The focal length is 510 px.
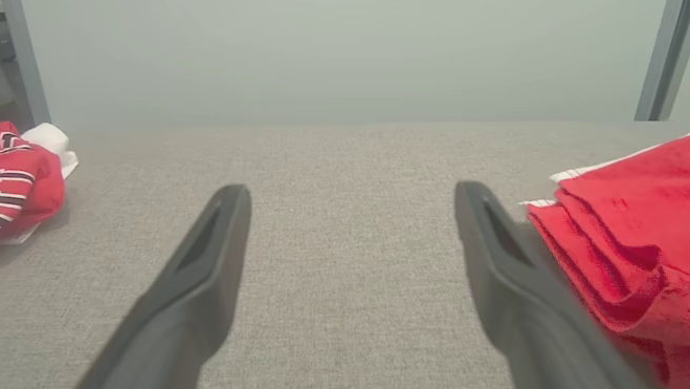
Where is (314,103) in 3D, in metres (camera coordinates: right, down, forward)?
(-0.048, -0.144, 0.809)

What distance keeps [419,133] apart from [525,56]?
39.4 cm

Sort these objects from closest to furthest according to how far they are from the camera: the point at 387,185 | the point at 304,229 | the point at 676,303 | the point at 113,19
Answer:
the point at 676,303
the point at 304,229
the point at 387,185
the point at 113,19

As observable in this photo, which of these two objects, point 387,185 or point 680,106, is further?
point 680,106

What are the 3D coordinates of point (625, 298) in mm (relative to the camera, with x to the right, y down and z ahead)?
(137, 51, 250)

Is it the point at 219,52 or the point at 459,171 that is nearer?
the point at 459,171

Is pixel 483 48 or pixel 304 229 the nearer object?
pixel 304 229

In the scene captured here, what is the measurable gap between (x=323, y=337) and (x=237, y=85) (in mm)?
595

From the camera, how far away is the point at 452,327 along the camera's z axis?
0.270 meters

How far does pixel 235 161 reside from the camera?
43.4cm

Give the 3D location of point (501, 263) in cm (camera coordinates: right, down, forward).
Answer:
(2.5, 1.1, 8.2)

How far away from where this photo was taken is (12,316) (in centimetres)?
28.4

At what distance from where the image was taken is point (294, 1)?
28.61 inches

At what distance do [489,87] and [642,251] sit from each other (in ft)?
1.910

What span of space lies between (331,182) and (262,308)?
0.136 meters

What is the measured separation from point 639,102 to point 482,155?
0.555 metres

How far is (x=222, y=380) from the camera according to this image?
24.8 centimetres

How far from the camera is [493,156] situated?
0.438 m

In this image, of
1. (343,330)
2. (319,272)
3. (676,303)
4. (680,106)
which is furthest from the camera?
(680,106)

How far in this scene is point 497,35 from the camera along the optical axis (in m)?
0.763

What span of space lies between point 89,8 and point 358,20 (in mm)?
384

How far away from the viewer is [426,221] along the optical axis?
34.9 centimetres

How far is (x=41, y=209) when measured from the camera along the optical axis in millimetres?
335
